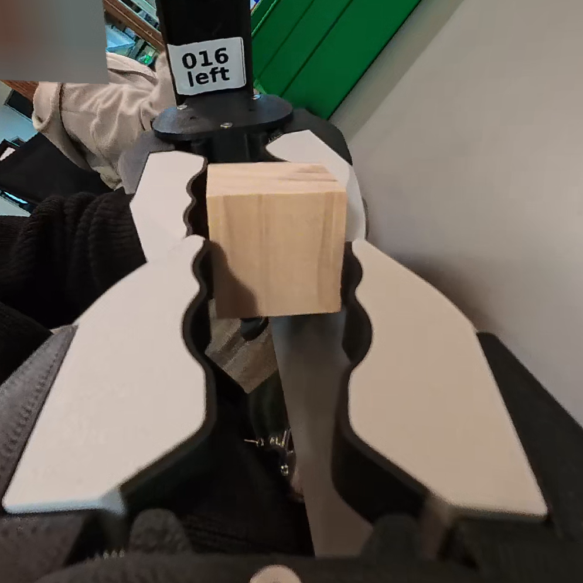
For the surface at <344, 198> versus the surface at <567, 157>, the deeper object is the surface at <567, 157>.
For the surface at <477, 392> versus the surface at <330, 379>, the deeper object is the surface at <330, 379>.
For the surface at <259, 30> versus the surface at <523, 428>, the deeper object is the surface at <259, 30>.
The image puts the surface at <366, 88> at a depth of 0.404m.
